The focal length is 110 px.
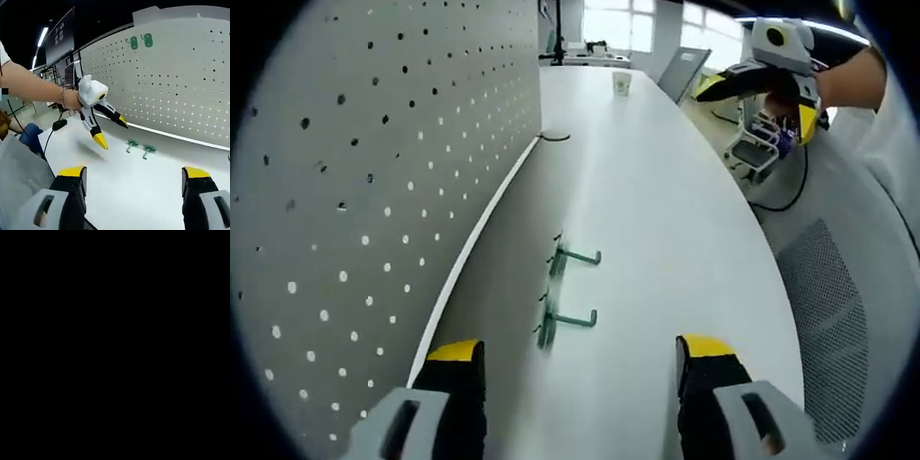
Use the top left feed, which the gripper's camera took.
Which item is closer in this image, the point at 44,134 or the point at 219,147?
the point at 219,147

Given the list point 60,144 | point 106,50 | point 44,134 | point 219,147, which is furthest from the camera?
point 44,134

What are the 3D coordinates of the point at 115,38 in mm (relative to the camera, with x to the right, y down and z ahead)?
(-7, -273, 336)

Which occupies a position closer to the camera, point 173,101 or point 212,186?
point 212,186

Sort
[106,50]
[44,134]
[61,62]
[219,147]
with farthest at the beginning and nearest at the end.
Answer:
[61,62] > [44,134] > [106,50] > [219,147]

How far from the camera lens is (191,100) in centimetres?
25.2

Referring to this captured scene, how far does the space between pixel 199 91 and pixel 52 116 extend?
3567 mm

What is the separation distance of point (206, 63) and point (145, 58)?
0.585ft

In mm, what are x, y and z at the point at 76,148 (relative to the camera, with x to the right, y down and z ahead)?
(-146, 123, 393)

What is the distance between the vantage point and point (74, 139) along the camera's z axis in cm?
44.8

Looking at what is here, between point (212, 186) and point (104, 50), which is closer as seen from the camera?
point (212, 186)

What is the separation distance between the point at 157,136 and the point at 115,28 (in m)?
4.263

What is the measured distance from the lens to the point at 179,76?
0.250 m

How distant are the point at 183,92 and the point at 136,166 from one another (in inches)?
9.45

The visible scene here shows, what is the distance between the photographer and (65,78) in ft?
3.340

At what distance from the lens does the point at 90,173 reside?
27.8 cm

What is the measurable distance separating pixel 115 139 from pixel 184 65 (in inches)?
12.95

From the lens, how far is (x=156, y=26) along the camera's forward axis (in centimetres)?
22.6

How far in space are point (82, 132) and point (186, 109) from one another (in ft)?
1.407

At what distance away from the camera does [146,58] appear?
0.296 meters

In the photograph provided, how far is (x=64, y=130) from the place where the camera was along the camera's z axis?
53.8 centimetres

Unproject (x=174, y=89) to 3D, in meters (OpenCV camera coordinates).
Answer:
(0.164, -0.074, 0.277)

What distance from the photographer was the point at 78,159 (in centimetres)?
34.0
